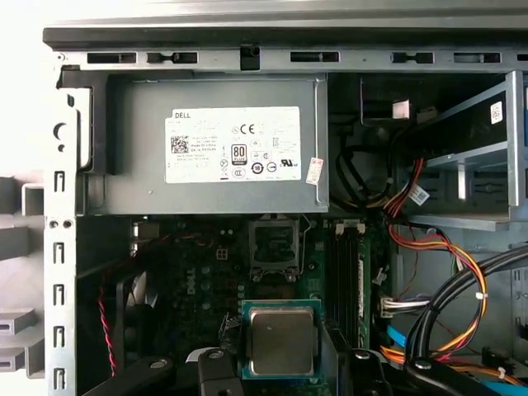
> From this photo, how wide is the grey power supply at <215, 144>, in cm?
About 7.8 centimetres.
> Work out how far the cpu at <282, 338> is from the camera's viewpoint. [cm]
About 15.0 centimetres.
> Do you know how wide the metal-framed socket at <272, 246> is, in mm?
About 48 millimetres.
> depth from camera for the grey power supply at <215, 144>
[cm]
About 18.8 centimetres.
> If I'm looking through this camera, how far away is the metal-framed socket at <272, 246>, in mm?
About 329 millimetres.
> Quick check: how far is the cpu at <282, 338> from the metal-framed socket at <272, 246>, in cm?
About 18.0 centimetres.
